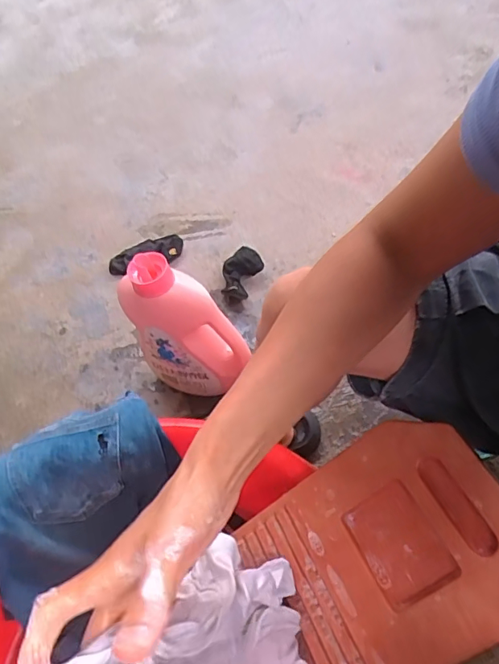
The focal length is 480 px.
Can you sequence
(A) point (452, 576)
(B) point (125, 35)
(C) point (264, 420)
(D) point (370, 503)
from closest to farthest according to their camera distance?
(C) point (264, 420) < (A) point (452, 576) < (D) point (370, 503) < (B) point (125, 35)

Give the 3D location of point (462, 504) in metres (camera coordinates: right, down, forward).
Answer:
(0.192, 0.156, 0.433)

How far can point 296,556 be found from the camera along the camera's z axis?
0.50 metres

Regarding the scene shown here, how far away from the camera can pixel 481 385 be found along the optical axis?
42.9 cm

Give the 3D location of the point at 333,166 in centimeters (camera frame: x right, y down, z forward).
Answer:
(20.8, -41.1, 118.5)

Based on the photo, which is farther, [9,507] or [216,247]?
[216,247]

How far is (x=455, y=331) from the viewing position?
0.40 meters

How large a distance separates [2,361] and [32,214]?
0.45 m

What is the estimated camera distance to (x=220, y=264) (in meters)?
1.04

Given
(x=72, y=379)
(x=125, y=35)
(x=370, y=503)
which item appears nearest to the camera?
(x=370, y=503)

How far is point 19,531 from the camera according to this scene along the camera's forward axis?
1.923 feet

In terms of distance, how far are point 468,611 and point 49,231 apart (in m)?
1.14

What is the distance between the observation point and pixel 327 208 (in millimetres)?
1124

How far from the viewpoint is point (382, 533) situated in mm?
471

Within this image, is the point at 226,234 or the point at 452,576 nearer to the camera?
the point at 452,576

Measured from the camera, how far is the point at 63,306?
1073mm

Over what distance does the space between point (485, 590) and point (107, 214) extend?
1076 millimetres

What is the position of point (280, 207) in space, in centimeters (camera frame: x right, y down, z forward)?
(7.3, -29.3, 113.2)

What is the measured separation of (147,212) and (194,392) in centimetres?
53.9

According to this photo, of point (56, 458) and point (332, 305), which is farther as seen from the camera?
point (56, 458)

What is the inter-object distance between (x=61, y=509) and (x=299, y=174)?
0.92 m

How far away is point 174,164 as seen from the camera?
4.189ft

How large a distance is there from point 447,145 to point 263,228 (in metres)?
0.80
